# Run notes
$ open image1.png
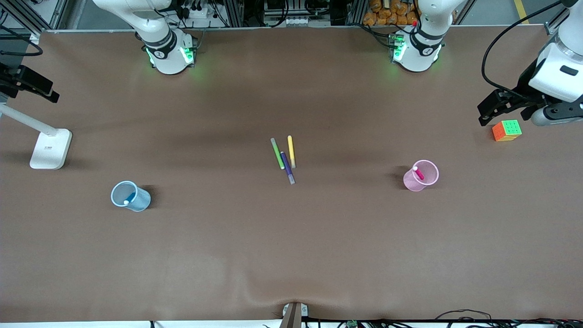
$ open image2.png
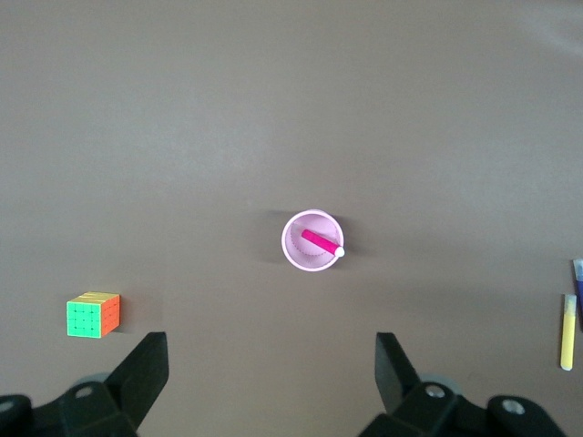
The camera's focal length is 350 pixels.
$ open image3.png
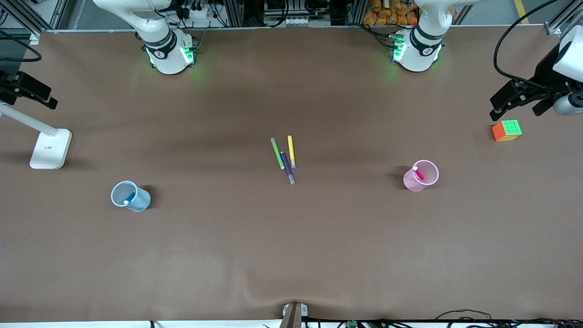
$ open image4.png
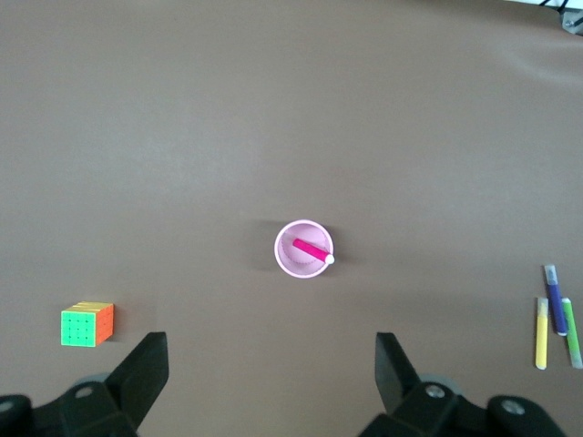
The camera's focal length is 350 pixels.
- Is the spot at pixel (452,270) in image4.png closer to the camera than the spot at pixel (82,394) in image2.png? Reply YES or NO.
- NO
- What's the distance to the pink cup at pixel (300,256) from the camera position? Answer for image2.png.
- 57.5 cm
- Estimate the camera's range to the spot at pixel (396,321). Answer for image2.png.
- 61.7 cm
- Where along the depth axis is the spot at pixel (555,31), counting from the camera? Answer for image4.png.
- 61.0 cm
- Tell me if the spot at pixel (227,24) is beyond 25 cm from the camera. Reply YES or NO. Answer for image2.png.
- YES
